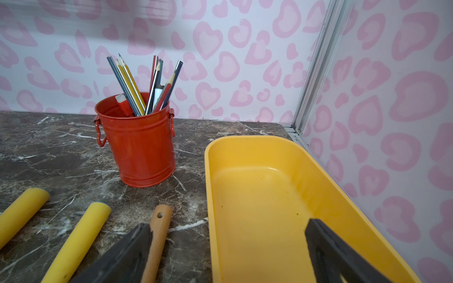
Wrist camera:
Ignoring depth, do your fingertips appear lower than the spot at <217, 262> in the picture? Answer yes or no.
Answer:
No.
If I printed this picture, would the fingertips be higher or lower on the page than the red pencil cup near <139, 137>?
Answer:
In the picture, the fingertips appear lower than the red pencil cup near <139, 137>.
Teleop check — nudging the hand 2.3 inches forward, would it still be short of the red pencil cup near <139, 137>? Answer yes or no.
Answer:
Yes
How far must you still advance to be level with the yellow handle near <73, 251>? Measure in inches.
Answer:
Measured along the approach axis, the fingertips are short of the yellow handle near <73, 251> by 1.4 inches.
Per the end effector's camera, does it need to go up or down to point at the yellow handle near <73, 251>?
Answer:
To point straight at the yellow handle near <73, 251>, the robot's hand shifts in its camera picture down.
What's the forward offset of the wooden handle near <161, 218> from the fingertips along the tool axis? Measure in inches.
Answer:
Along the tool axis, the wooden handle near <161, 218> sits beyond the tool tip by 2.7 inches.
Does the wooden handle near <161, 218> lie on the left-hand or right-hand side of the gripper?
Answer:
With respect to the fingers, the wooden handle near <161, 218> is located on the left.
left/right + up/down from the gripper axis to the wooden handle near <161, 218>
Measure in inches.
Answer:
The in-plane displacement from the gripper axis to the wooden handle near <161, 218> amounts to 3.2 inches left and 2.8 inches down.
